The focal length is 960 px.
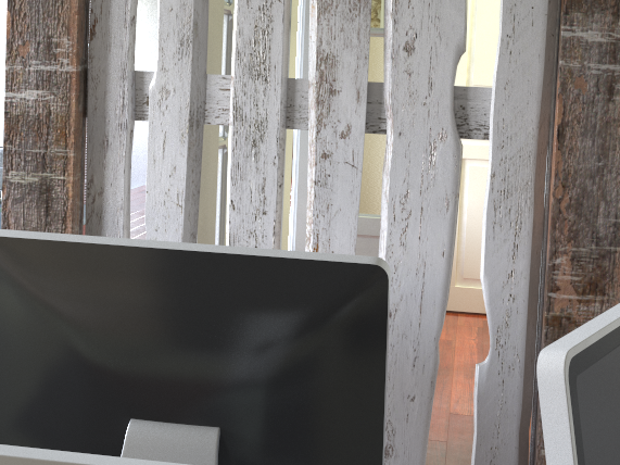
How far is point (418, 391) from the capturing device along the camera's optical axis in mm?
2266

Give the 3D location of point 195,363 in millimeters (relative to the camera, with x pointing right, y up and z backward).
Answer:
(-128, -145, -1110)

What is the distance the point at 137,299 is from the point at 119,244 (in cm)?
6

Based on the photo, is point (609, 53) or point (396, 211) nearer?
point (609, 53)

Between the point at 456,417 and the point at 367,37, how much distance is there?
2320mm

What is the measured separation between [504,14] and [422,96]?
0.26m

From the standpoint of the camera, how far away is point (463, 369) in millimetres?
4707

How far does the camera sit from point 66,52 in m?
2.24

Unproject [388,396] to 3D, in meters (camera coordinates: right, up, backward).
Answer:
(0.18, -0.38, -2.28)

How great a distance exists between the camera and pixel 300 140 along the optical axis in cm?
448

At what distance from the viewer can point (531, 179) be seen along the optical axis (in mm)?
2141

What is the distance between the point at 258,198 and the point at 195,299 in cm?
117

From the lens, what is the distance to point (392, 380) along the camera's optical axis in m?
2.27

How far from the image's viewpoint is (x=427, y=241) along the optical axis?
2205 millimetres

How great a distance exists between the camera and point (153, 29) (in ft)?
35.7

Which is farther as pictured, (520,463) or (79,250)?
(520,463)

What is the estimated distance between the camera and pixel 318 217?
2240mm

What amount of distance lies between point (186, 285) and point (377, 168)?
3507 millimetres

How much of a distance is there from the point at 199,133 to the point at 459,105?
2.02 feet

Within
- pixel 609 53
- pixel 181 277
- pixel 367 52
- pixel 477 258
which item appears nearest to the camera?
pixel 181 277

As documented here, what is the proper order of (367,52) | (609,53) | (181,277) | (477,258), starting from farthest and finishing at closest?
1. (477,258)
2. (367,52)
3. (609,53)
4. (181,277)

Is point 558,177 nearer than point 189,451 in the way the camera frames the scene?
No

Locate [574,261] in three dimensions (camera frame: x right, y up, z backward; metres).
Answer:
(0.58, -0.06, -2.11)
